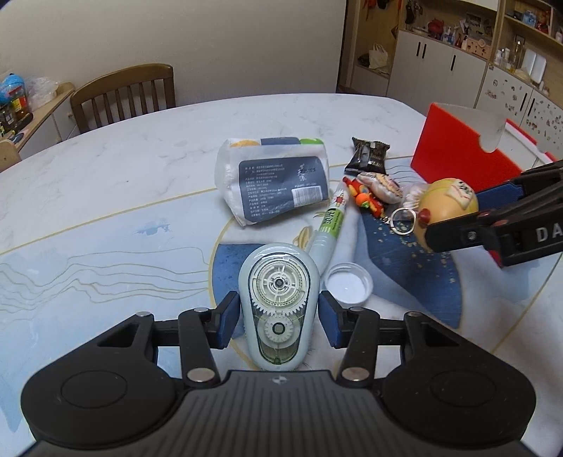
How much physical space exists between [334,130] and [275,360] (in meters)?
0.381

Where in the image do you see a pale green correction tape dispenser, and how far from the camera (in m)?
(278,299), 0.151 m

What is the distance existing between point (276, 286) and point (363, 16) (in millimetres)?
3293

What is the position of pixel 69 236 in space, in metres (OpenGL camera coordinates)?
(-0.248, -0.003, -0.239)

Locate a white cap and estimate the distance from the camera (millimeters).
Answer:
[348,287], 214 millimeters

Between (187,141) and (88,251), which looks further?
(187,141)

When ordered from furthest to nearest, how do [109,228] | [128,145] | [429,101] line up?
[429,101]
[128,145]
[109,228]

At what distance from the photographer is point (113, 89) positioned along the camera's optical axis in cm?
78.2

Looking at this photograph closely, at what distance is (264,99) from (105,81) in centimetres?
76.7

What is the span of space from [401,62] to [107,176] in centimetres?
264.0

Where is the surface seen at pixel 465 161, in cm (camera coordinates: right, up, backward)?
(22.9, 9.0, -25.5)

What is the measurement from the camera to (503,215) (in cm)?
9.3

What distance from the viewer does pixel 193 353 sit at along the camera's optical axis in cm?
7.1

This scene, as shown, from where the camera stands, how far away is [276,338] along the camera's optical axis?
0.483ft

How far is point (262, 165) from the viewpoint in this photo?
0.242 metres

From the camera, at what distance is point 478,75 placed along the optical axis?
1.267 m

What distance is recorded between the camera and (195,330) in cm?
8.6

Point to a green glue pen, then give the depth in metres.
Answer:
[329, 225], 0.239 metres

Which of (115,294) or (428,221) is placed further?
(115,294)

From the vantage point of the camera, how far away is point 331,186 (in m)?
0.309
